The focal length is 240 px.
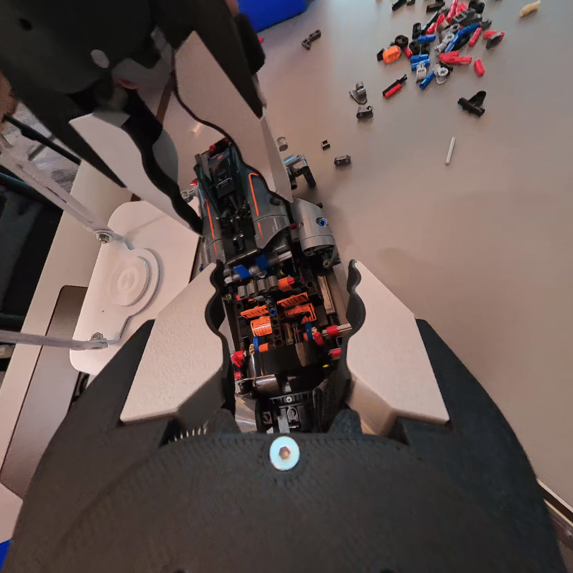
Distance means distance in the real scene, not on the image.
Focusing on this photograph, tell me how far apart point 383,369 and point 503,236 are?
179mm

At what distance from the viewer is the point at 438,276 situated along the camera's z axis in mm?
185

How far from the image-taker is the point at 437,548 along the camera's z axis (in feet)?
0.125

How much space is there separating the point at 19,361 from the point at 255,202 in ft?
1.432

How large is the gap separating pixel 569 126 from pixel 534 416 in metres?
0.209

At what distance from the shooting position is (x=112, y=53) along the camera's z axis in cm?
9.8

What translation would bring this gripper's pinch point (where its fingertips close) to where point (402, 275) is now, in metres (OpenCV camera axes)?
(0.094, 0.006, 0.043)

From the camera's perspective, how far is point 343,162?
0.765 ft

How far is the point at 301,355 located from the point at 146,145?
160mm

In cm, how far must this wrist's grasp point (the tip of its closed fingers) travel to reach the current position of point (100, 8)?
12.7

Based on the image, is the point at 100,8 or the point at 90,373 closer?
the point at 100,8

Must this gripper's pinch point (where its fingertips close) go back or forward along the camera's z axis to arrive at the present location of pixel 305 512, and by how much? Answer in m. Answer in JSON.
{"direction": "back", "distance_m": 0.110}

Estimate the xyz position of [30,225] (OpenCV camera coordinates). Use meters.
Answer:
(-0.924, -0.220, 0.868)

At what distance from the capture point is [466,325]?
0.172 metres

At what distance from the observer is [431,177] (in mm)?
205

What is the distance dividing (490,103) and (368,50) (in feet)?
0.467

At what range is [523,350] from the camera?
158 mm

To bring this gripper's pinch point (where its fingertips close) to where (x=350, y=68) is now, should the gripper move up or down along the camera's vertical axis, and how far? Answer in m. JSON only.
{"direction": "up", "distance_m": 0.222}

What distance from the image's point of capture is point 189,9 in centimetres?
9.2

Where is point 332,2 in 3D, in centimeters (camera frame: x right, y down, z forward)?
(5.6, -34.8, 29.5)

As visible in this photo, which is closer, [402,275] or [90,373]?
[402,275]

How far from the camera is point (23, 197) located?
853 mm

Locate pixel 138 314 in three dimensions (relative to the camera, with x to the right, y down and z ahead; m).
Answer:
(-0.173, 0.033, 0.281)

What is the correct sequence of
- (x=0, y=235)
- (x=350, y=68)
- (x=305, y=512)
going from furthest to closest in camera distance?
(x=0, y=235) → (x=350, y=68) → (x=305, y=512)

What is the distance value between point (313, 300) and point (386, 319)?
4.14 inches

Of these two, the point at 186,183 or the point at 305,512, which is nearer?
the point at 305,512

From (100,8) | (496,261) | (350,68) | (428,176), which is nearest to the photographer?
(100,8)
